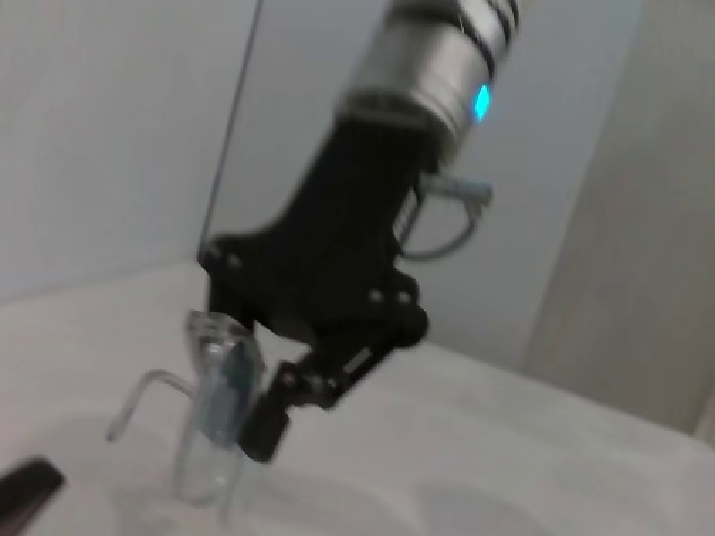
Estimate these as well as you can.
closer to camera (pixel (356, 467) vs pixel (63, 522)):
Pixel (63, 522)
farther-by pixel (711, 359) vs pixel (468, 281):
1.085 m
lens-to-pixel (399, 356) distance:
0.863 m
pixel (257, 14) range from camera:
0.928 m
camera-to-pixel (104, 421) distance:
0.562 m
